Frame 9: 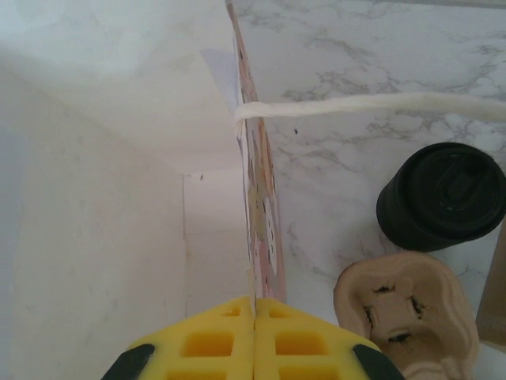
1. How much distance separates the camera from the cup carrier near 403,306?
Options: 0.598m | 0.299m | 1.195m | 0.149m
0.299m
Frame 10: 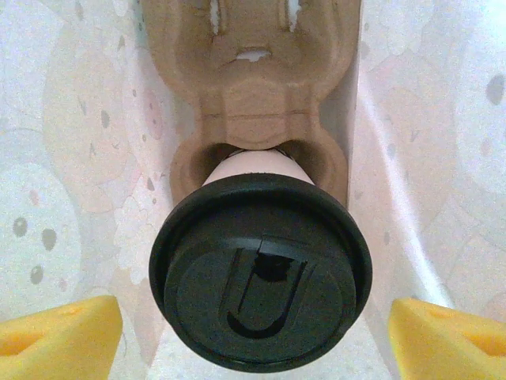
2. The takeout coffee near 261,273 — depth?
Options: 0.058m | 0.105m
0.105m
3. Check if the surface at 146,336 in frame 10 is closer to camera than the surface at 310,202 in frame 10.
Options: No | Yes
No
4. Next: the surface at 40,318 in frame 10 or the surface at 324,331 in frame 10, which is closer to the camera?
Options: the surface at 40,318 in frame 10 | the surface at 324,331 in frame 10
the surface at 40,318 in frame 10
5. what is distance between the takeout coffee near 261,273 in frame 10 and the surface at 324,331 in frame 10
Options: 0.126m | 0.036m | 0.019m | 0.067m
0.036m
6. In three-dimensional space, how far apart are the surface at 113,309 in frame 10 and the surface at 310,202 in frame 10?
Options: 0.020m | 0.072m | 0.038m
0.072m
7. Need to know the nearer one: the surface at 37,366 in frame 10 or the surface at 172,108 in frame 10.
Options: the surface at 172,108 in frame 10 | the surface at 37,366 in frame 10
the surface at 37,366 in frame 10
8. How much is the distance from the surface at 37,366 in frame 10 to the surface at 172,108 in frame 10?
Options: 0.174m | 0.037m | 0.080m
0.174m
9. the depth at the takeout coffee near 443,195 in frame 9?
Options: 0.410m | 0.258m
0.258m
